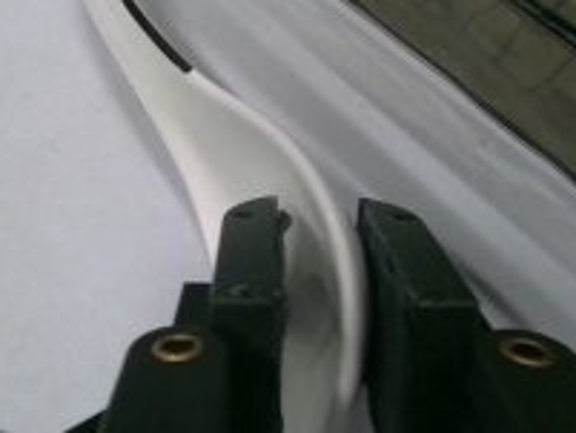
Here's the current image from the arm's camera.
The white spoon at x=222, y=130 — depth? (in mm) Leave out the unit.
99
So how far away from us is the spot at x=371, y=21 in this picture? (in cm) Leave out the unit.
14
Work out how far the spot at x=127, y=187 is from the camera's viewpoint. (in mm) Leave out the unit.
125
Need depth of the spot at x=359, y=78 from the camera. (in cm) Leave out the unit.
13
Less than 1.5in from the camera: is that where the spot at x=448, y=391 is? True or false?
false
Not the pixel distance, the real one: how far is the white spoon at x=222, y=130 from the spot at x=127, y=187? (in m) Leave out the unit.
0.04
